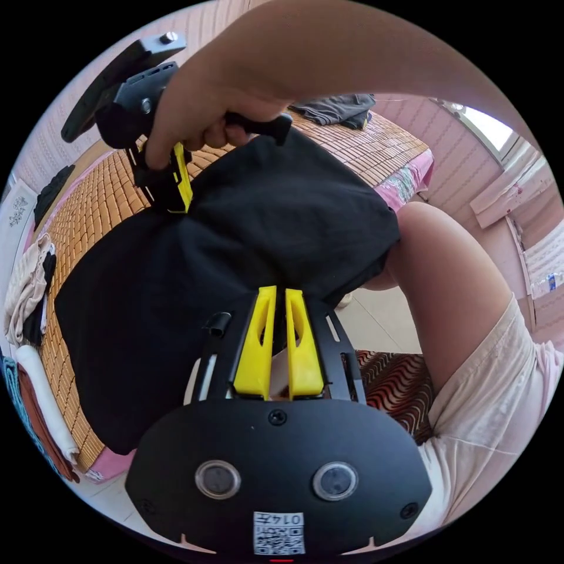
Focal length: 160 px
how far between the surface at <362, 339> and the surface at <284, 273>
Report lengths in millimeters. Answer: about 731 mm
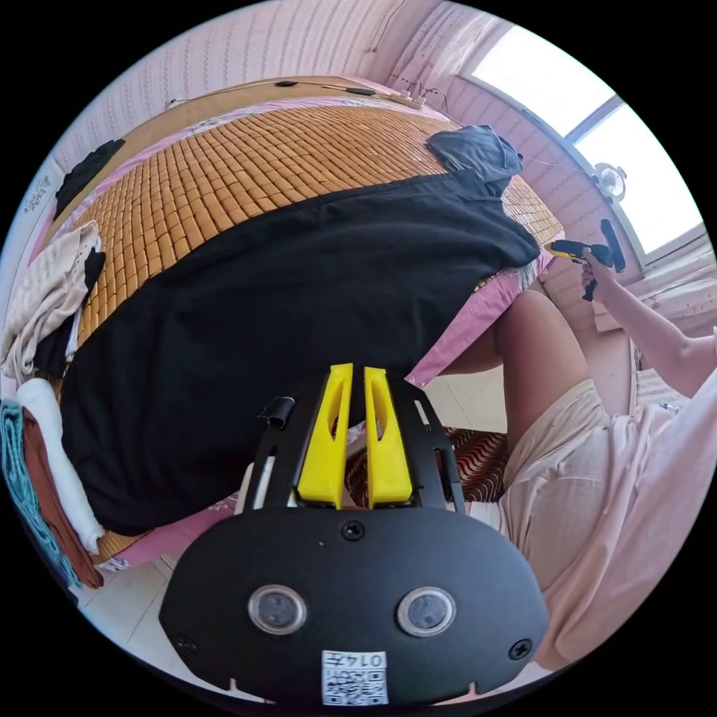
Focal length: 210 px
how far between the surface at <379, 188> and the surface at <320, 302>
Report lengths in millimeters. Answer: about 311 mm
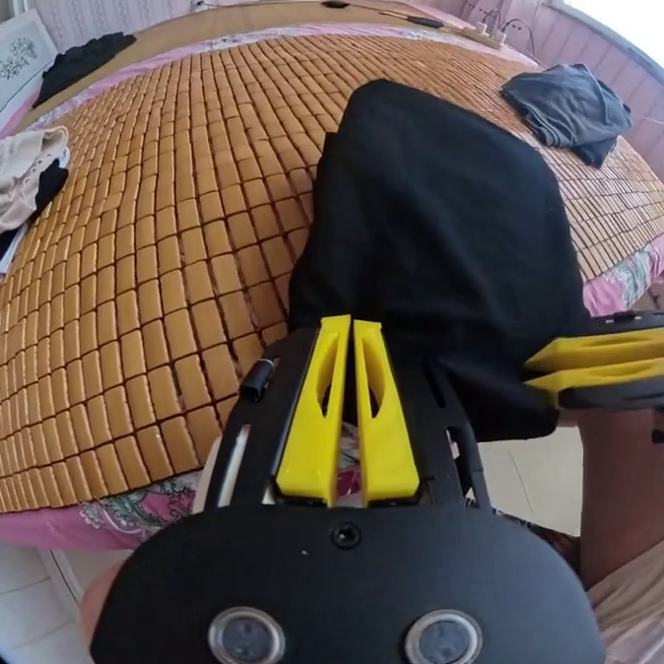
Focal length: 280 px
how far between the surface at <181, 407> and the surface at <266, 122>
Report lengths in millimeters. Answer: about 373 mm
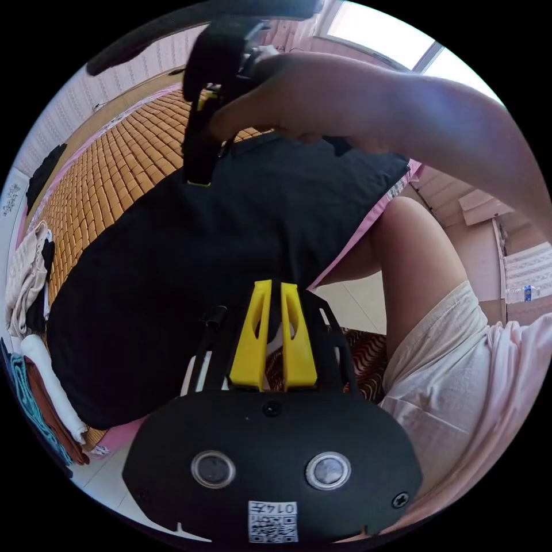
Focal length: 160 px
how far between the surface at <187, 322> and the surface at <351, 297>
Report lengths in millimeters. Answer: about 858 mm
